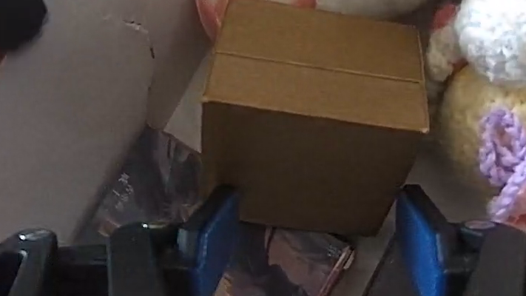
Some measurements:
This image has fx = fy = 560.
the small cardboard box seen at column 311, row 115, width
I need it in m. roughly 0.044 metres
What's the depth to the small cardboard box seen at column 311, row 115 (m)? roughly 0.105 metres
